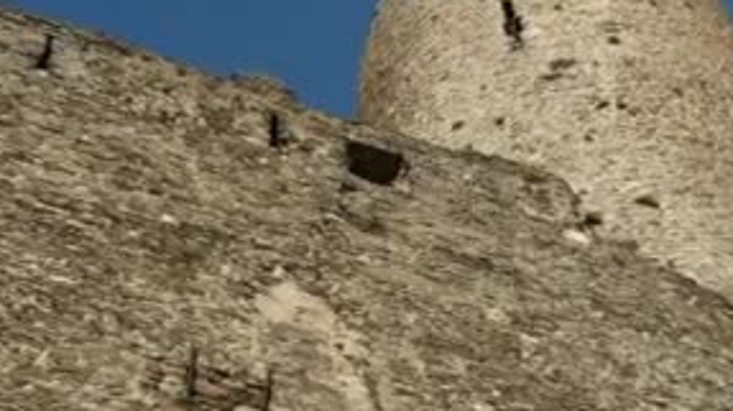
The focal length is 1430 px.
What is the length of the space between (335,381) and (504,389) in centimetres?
101

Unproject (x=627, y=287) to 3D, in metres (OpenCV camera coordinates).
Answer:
(1.60, 0.50, 8.77)

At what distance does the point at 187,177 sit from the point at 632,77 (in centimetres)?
451

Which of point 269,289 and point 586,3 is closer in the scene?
point 269,289

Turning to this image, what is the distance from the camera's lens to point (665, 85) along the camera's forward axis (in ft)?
36.4

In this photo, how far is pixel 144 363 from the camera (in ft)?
21.8

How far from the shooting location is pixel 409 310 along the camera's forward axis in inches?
306

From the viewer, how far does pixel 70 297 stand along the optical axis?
266 inches

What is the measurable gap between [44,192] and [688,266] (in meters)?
4.37

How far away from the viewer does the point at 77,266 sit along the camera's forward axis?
695 centimetres

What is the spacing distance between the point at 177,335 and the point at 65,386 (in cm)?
71

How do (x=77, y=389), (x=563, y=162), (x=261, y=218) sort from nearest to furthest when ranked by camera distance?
(x=77, y=389), (x=261, y=218), (x=563, y=162)

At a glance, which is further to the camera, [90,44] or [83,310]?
[90,44]

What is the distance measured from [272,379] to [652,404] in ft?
7.64

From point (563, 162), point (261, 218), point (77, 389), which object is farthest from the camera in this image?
point (563, 162)

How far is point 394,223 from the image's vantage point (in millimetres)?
8387

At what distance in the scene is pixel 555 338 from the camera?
8.11m

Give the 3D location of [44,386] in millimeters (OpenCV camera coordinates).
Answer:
(-1402, 790, 6283)

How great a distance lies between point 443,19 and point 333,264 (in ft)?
17.0

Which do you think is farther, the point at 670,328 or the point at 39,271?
the point at 670,328

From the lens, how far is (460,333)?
7.81m

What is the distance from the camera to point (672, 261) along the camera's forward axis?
9.48 meters

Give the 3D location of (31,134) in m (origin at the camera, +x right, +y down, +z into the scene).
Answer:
(-1.77, -0.38, 7.60)
